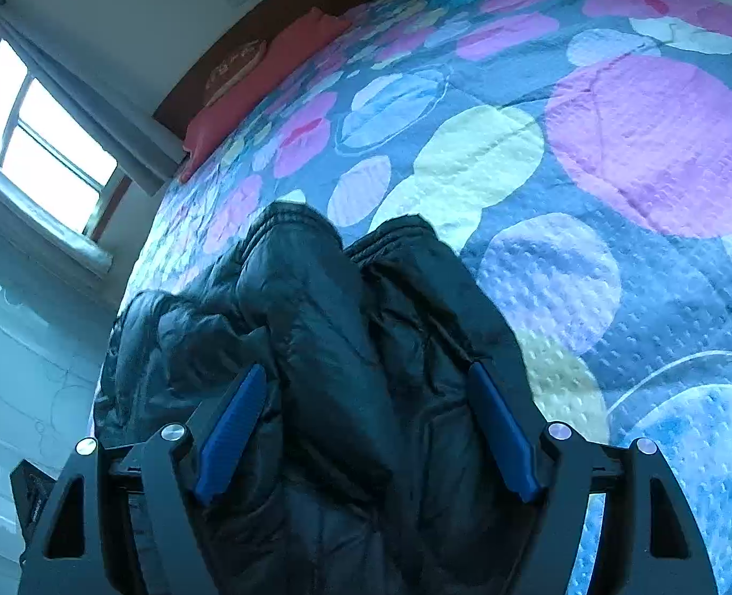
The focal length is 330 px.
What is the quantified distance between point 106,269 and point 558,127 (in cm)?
242.4

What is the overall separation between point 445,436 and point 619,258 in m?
0.11

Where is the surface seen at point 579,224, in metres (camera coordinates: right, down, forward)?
(0.103, -0.035, 0.133)

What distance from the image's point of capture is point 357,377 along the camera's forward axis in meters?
0.10

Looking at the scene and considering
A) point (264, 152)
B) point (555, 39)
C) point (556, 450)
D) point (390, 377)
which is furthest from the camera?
point (264, 152)

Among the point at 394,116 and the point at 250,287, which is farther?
the point at 394,116

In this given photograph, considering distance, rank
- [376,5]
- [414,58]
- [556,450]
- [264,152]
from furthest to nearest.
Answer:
[376,5] > [264,152] > [414,58] > [556,450]

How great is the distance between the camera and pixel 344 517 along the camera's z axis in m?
0.10

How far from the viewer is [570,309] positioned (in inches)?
4.86

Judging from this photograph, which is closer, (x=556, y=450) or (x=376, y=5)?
(x=556, y=450)

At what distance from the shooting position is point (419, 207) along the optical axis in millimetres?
212

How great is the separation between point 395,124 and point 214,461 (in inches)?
12.06

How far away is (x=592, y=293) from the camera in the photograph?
11.9cm

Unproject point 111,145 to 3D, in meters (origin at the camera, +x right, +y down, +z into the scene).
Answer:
(-1.358, -0.788, 1.228)

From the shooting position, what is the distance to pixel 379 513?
9.4 centimetres

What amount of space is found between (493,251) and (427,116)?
0.17 m

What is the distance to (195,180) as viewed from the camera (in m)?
1.05

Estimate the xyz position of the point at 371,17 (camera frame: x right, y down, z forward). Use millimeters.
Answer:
(13, -882, 769)

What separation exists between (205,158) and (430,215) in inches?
50.79

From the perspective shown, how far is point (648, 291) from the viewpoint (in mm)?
100

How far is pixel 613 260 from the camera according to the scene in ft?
0.38

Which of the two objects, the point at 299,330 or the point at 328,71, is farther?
the point at 328,71

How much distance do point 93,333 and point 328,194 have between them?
2584mm
